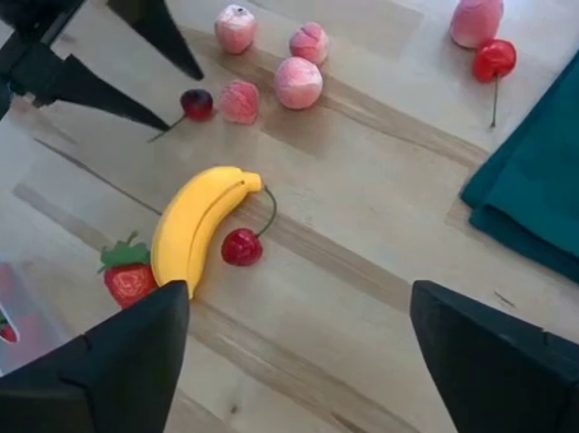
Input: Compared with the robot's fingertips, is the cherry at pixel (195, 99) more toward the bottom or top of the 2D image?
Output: top
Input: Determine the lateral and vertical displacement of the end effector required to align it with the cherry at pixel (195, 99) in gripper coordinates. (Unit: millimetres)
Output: 65mm left, then 38mm up
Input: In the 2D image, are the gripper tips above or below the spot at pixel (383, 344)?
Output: above
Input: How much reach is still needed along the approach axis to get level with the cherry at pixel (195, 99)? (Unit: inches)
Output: 8.1in
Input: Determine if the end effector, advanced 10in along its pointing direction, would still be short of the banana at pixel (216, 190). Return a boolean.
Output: false
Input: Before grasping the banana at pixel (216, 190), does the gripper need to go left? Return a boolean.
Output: true
